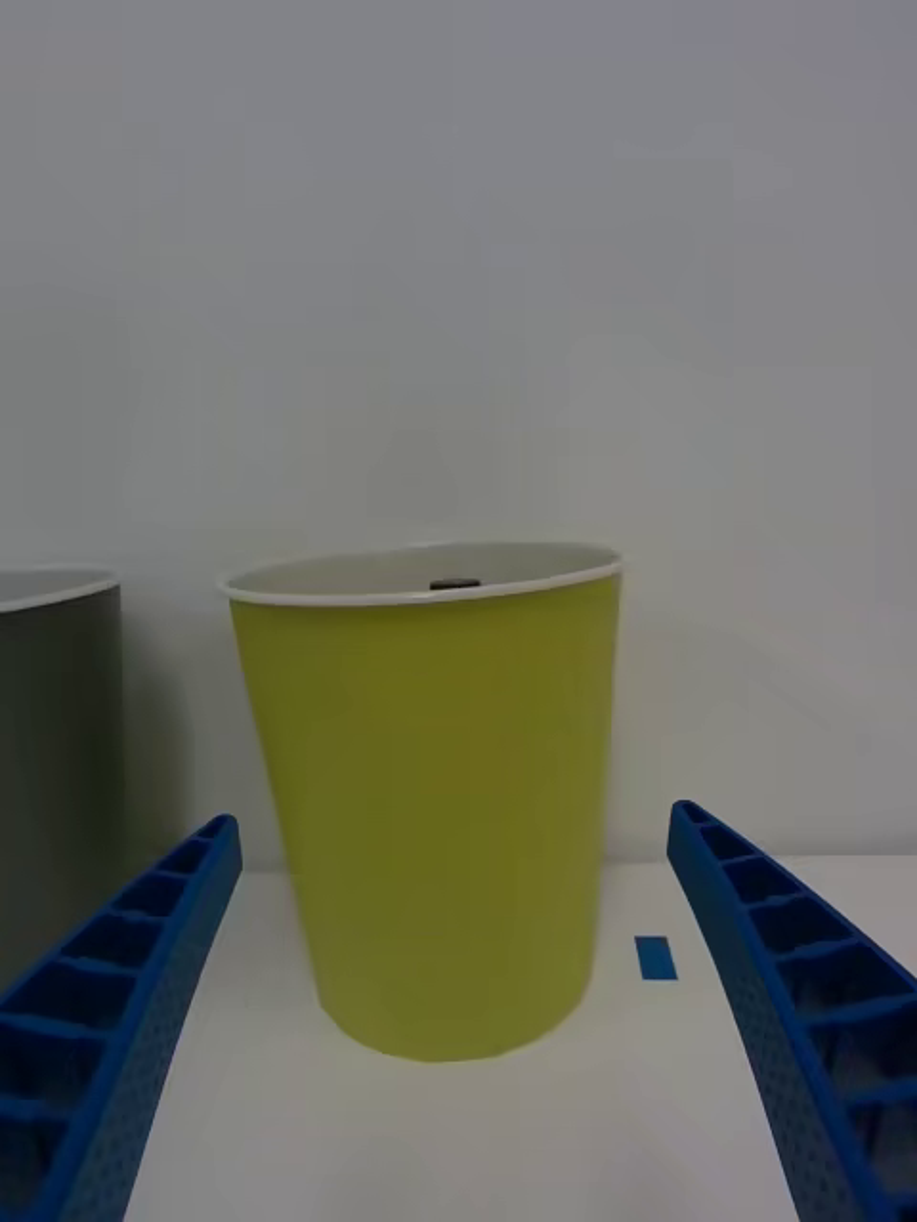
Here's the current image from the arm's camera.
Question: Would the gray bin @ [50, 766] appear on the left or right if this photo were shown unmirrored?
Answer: left

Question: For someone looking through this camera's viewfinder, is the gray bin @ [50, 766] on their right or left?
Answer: left

